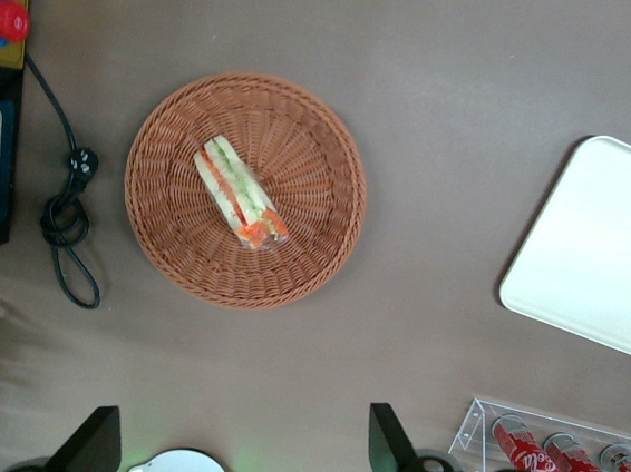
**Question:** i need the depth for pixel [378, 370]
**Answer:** Around 66.2 cm

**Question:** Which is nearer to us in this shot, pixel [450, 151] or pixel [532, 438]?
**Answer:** Pixel [450, 151]

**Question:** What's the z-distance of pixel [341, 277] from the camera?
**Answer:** Around 61.9 cm

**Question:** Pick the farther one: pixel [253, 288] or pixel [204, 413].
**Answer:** Pixel [204, 413]

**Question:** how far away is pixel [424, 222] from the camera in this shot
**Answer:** Around 60.1 cm

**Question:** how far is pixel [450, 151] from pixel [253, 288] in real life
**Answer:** Around 31.9 cm

